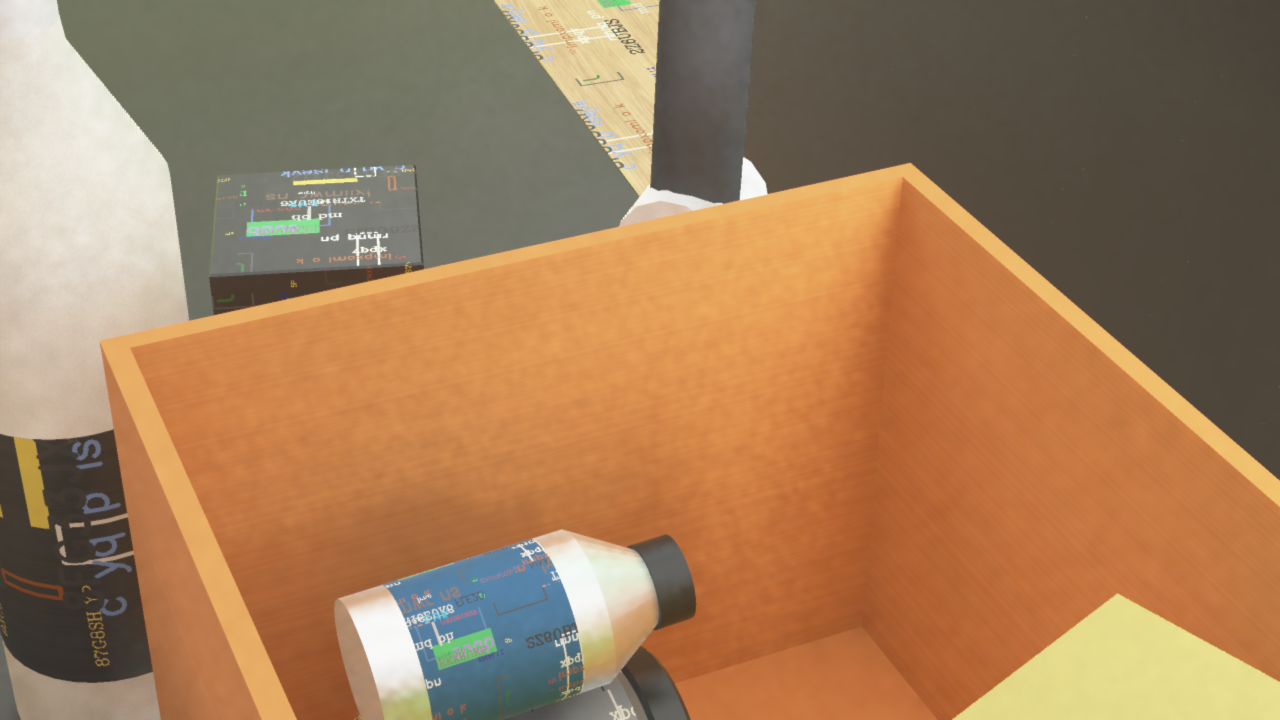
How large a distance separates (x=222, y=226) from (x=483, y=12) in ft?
2.16

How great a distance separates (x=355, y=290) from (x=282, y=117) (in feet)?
2.00

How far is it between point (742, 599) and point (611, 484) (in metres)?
0.10

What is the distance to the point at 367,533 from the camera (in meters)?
0.74

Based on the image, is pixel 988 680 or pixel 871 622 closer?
pixel 988 680

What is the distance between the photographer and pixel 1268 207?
1.18 meters

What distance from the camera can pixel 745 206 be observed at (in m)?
0.74

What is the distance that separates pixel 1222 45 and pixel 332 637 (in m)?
0.69

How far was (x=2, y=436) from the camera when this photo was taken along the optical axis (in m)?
0.73

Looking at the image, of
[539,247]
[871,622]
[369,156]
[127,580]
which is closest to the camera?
[539,247]

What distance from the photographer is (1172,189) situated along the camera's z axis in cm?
127.4

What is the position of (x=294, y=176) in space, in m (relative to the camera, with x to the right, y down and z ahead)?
(-0.135, -0.071, 0.809)

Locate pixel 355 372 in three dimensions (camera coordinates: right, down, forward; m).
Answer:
(-0.096, 0.004, 0.704)

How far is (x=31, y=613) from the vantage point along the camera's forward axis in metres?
0.78

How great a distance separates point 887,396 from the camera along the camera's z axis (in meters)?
0.81

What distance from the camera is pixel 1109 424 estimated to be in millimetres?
671

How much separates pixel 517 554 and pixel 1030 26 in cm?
83.5

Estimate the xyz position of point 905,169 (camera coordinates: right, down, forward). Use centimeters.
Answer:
(9.8, -7.0, 76.5)

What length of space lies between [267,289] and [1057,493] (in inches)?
11.43

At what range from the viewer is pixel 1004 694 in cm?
57.7

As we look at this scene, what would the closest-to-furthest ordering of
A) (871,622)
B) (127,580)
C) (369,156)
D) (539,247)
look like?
(539,247) < (127,580) < (871,622) < (369,156)
